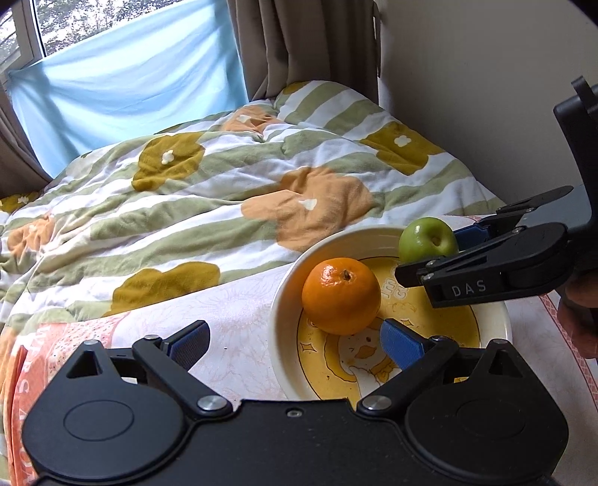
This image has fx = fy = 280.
> Planning a pinch grasp on the orange near (341, 291): how wide is it? (Unit: metres) Just the number.
0.060
> Hey, which is nearer the camera, the apple near (428, 237) or the cloth near (289, 41)?
apple
> How far from the camera would you say the orange near (341, 291) is? (Unit: metres) Just the number.
0.195
